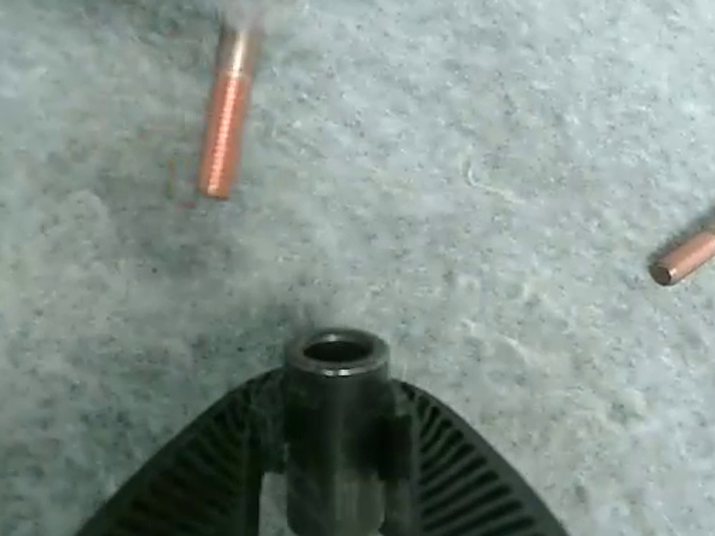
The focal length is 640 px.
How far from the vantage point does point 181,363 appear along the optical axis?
0.154 m

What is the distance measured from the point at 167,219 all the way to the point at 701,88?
25.9 centimetres

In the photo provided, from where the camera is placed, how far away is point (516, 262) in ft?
0.670

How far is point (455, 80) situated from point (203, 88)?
98mm

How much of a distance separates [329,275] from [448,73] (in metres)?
0.113

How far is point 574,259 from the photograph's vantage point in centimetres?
21.3

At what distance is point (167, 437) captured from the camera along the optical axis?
0.471 ft

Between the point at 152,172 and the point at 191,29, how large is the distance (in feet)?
0.214

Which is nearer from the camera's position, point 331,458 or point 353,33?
point 331,458

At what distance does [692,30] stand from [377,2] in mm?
181

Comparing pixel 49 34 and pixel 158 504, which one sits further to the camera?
pixel 49 34

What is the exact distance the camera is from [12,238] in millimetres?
158

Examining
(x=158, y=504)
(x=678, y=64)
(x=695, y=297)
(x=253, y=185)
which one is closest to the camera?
(x=158, y=504)

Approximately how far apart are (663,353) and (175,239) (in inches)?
5.99

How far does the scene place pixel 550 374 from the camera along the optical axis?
0.603ft

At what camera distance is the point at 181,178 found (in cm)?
18.3

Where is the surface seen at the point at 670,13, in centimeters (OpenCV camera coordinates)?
(16.4, -13.4, 33.5)

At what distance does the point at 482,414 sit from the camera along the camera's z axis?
0.557 ft

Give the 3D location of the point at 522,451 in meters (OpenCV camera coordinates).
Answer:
(0.043, 0.048, 0.167)

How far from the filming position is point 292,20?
0.238 m

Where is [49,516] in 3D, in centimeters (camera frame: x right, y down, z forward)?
(-6.1, 4.9, 12.9)

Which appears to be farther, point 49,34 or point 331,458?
point 49,34

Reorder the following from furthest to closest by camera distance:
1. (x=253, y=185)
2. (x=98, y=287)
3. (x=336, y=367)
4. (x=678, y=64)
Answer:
1. (x=678, y=64)
2. (x=253, y=185)
3. (x=98, y=287)
4. (x=336, y=367)
